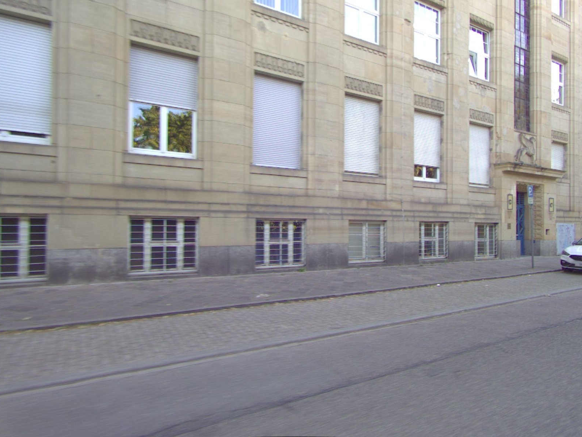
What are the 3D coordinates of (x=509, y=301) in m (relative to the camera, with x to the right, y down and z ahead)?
(4.71, 1.72, 7.63)

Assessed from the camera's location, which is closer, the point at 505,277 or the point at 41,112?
the point at 41,112

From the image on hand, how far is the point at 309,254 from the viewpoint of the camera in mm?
11034

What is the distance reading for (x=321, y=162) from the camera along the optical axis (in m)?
11.4

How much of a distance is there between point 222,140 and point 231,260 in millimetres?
3176

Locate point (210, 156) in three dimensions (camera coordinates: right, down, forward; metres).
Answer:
(-2.17, -1.60, 9.67)

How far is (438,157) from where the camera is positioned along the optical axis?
47.7 ft

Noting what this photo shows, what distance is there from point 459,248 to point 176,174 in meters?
11.3

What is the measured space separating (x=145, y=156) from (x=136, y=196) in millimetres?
998

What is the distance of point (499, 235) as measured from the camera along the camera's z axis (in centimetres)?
1571

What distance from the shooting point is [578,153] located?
64.7 ft

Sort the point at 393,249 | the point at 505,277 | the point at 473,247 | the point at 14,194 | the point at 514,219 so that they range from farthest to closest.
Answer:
the point at 514,219 → the point at 473,247 → the point at 393,249 → the point at 505,277 → the point at 14,194

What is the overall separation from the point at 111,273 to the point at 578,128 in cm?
2394

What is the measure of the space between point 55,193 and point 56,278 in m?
1.80

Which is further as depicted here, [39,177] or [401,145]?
[401,145]

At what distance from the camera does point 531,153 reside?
17.5 meters

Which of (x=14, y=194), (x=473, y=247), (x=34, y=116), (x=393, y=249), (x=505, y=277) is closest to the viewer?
(x=14, y=194)

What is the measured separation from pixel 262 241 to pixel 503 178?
11.9 metres

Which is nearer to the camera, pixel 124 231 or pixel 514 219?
pixel 124 231

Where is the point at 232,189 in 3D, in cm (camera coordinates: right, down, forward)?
(-160, -76, 994)

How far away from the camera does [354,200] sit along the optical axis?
473 inches

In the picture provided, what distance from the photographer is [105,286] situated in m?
7.96

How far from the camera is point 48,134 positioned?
8126mm
